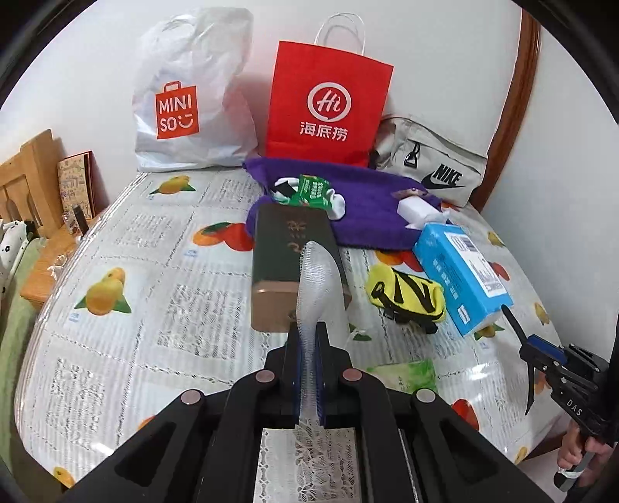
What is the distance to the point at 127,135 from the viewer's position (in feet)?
1.404

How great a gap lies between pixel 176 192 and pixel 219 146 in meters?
0.116

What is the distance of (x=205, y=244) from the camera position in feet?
0.900

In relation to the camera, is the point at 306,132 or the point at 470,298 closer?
the point at 470,298

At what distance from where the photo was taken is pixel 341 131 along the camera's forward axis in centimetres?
42.2

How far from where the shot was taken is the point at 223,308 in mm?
221

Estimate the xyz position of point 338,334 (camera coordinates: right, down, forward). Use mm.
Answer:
(20, 41, 142)

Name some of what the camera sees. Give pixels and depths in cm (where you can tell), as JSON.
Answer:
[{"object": "grey Nike bag", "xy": [433, 170], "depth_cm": 46.5}, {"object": "white face mask", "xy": [315, 286]}, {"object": "dark green box", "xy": [294, 263]}, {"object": "wooden chair", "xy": [27, 182]}, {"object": "white Miniso bag", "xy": [190, 97], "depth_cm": 27.4}, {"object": "red paper bag", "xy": [329, 105], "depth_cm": 38.0}]

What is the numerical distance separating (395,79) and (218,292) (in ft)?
2.052

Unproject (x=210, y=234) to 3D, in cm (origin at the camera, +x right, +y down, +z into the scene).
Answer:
(-12.2, -4.4, 28.7)

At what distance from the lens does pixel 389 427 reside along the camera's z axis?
50mm

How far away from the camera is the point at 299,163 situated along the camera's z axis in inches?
16.33

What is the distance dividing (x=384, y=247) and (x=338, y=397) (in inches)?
10.92

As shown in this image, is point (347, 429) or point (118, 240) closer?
point (347, 429)

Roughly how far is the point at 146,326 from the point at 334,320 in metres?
0.177

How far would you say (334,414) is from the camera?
62 mm

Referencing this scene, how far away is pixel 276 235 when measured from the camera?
21.5 cm
